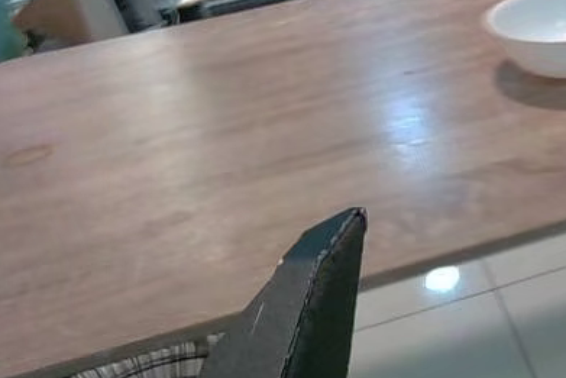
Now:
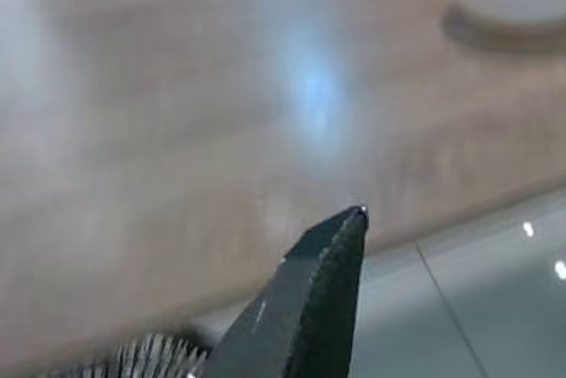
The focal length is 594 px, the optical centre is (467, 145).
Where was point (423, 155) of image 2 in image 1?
[459, 192]
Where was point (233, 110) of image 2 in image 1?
[313, 149]
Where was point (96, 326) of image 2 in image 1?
[196, 314]
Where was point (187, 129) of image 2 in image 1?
[276, 164]
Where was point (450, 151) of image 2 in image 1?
[482, 189]
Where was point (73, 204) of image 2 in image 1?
[187, 221]
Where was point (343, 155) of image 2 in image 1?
[394, 190]
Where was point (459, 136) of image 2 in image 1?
[491, 177]
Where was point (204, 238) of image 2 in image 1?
[279, 252]
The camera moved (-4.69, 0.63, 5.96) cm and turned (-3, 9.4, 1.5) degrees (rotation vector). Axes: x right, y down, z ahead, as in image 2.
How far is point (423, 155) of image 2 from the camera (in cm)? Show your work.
Match in image 1: (459, 192)
Lens distortion: small
With the camera's turn undone = (459, 192) rotated by (3, -9.4, -1.5) degrees = (361, 163)
Parallax in x = 361 - 423 = -62 px
Pixels from centre = 361 - 467 = -106 px
Depth = (focal length * move right - pixels from centre * move ahead) / parallax = (594 * (-4.69) - (-106) * 5.96) / (-62) = (-2785.86 - (-631.76)) / (-62) = -2154.1 / (-62) = 34.7 cm
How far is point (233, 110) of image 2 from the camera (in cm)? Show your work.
Match in image 1: (313, 149)
Lens distortion: small
With the camera's turn undone = (313, 149) rotated by (3, -9.4, -1.5) degrees = (203, 123)
Parallax in x = 203 - 233 = -30 px
Pixels from centre = 203 - 467 = -264 px
Depth = (focal length * move right - pixels from centre * move ahead) / parallax = (594 * (-4.69) - (-264) * 5.96) / (-30) = (-2785.86 - (-1573.44)) / (-30) = -1212.42 / (-30) = 40.4 cm
